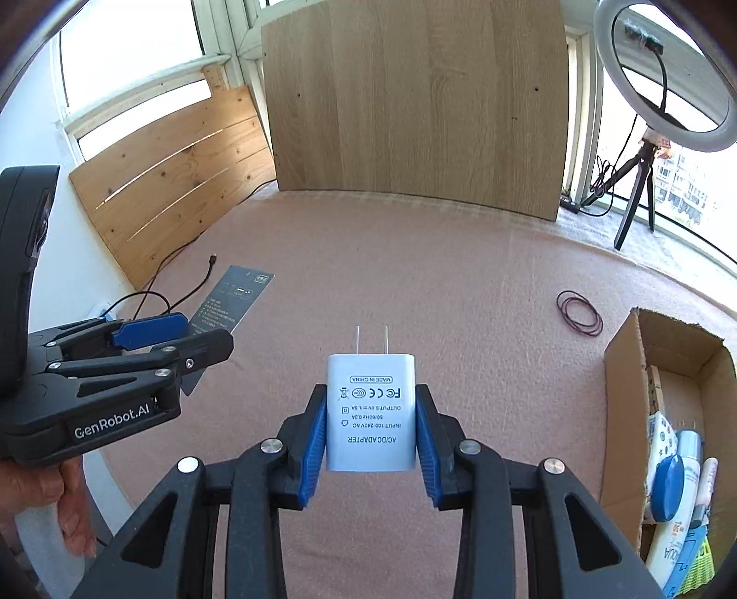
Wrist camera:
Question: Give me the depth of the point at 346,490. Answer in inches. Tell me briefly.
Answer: 7.0 inches.

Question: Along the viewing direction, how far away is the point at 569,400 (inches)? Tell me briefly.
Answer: The point at 569,400 sits about 7.5 inches away.

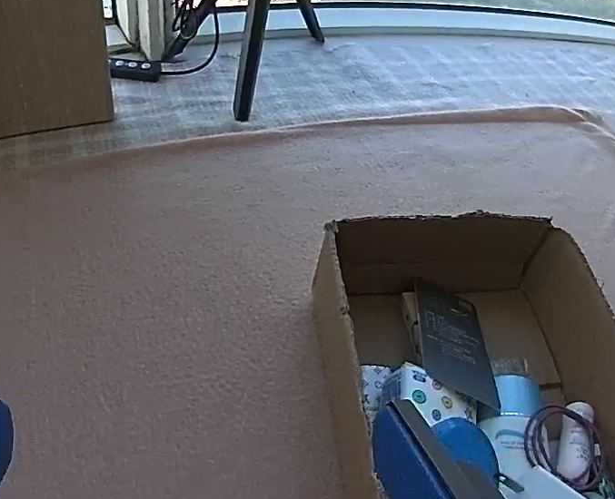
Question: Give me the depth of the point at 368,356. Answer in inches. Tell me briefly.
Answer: 12.9 inches.

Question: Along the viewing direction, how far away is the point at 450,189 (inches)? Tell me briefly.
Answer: The point at 450,189 sits about 18.1 inches away.

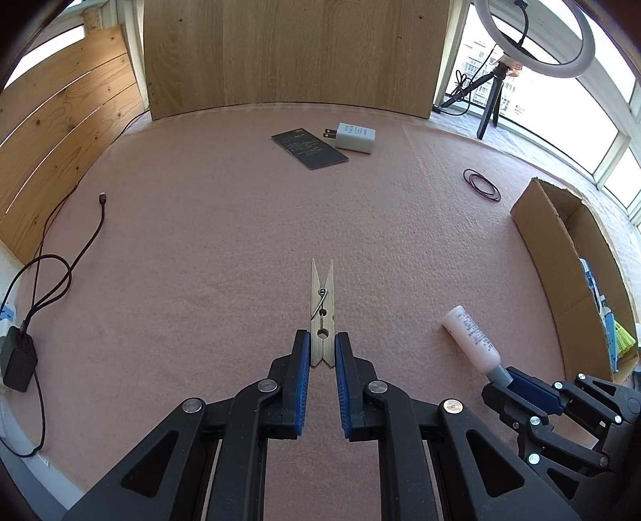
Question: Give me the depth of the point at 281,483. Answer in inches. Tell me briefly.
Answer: 4.3 inches.

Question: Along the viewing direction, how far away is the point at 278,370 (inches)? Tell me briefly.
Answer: The point at 278,370 sits about 3.6 inches away.

